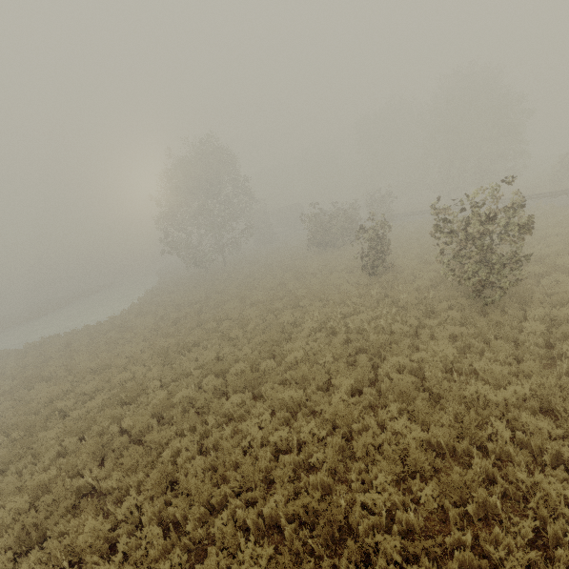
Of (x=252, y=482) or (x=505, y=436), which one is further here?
(x=252, y=482)

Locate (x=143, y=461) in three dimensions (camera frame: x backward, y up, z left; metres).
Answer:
(-7.20, -4.26, 3.38)

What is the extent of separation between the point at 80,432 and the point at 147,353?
4.95 m

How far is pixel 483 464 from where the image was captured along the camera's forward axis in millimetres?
4956

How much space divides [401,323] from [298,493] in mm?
6622

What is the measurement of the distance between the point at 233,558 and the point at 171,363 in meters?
9.09

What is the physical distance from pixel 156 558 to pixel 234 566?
4.86 ft

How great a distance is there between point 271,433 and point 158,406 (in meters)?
4.11

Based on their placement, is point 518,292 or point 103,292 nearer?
point 518,292

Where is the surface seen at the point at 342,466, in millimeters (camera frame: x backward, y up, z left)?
(-5858, -3563, -1135)

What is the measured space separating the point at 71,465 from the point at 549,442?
415 inches

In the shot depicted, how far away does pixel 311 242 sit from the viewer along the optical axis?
96.6ft

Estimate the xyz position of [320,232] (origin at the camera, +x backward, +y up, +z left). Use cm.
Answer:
(-2930, 497, -346)

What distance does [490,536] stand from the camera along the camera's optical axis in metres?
4.23

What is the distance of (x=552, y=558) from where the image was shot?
376 cm

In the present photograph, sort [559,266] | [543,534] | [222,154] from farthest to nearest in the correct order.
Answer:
1. [222,154]
2. [559,266]
3. [543,534]

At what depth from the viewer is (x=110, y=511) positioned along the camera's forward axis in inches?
256

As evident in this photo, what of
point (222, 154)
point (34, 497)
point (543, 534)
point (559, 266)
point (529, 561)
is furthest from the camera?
point (222, 154)

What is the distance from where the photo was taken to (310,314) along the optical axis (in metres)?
12.6

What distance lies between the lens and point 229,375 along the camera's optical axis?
964 cm

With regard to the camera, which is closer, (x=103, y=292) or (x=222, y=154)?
(x=222, y=154)
